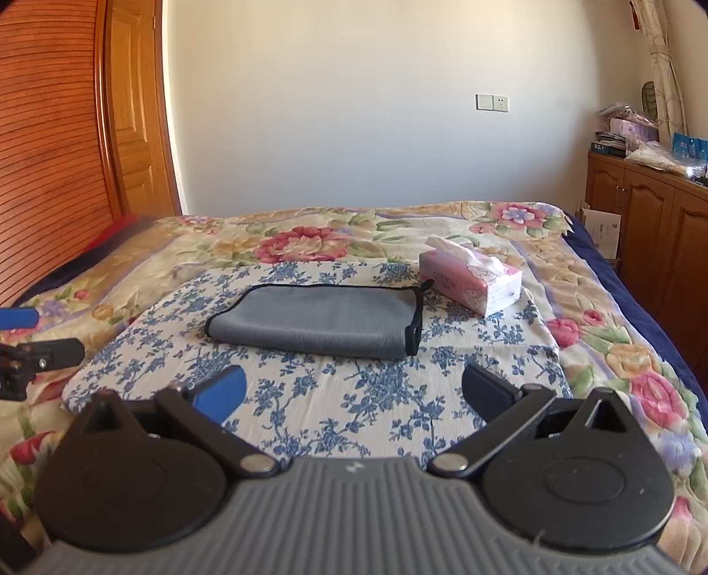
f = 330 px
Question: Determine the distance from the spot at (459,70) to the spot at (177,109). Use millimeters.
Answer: 1732 millimeters.

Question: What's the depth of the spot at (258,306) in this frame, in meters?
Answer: 0.515 meters.

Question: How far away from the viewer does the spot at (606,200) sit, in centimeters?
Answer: 125.9 centimeters.

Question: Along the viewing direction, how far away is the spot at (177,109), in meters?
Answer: 1.668 meters.

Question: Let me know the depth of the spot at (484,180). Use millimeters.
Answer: 1604 millimeters.

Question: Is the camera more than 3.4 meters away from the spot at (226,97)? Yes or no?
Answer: No.

